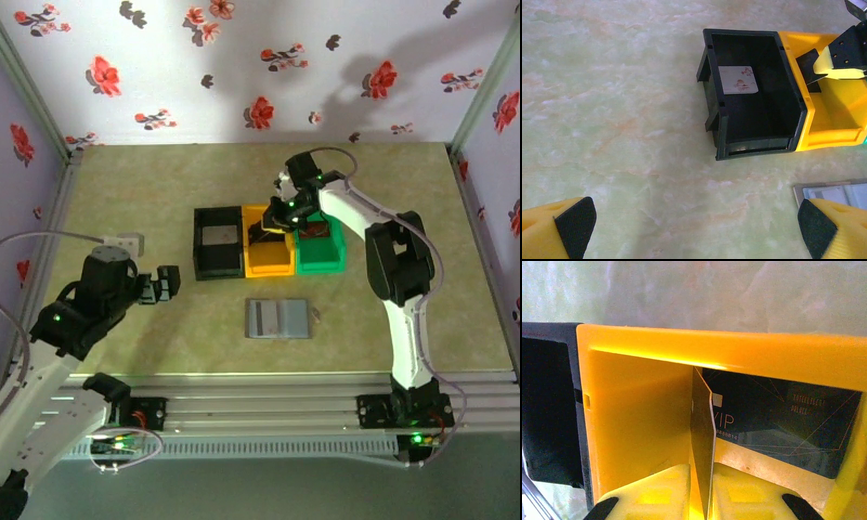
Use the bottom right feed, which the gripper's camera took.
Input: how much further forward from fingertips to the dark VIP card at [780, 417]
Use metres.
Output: 0.032 metres
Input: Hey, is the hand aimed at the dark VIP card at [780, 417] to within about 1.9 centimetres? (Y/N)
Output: N
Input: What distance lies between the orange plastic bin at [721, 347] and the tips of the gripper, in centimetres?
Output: 6.2 centimetres
